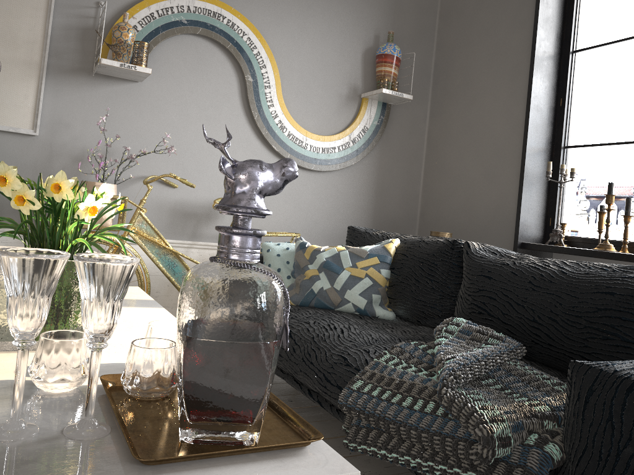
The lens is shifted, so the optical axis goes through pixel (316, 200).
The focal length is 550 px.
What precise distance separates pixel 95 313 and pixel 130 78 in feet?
8.66

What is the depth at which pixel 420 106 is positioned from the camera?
4115 mm

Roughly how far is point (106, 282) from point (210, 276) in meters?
0.13

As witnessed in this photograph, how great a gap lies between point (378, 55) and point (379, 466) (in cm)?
272

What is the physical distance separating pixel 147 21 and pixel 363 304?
202cm

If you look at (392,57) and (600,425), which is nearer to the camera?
(600,425)

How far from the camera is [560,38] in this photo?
11.1 ft

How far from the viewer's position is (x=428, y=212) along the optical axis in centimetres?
403

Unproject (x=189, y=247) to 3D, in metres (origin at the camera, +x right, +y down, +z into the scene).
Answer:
(-0.76, 0.28, 3.29)

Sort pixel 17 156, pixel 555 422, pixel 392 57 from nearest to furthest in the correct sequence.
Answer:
pixel 555 422 < pixel 17 156 < pixel 392 57

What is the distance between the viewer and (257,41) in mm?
3442

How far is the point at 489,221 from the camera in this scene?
3504mm

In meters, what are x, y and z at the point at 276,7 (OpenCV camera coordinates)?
(-0.26, -1.24, 3.54)

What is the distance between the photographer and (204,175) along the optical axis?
333 centimetres

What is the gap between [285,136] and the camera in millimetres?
3547

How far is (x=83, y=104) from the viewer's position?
3003 mm

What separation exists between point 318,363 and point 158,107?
1.97m

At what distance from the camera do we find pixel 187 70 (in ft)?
10.7

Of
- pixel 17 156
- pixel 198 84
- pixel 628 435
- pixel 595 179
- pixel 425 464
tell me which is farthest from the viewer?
pixel 595 179

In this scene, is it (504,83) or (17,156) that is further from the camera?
(504,83)

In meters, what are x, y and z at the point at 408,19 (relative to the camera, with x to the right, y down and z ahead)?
(0.68, -1.34, 4.05)

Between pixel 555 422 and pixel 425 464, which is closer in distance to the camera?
pixel 555 422

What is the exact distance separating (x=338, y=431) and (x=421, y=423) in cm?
89
